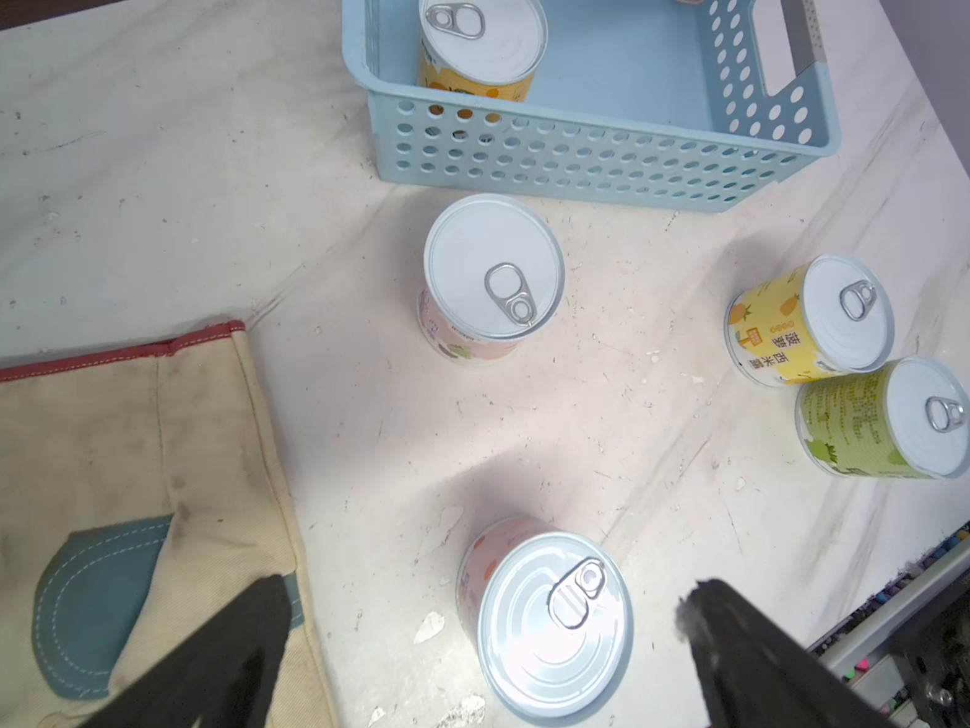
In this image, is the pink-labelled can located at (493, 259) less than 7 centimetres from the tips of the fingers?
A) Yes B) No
B
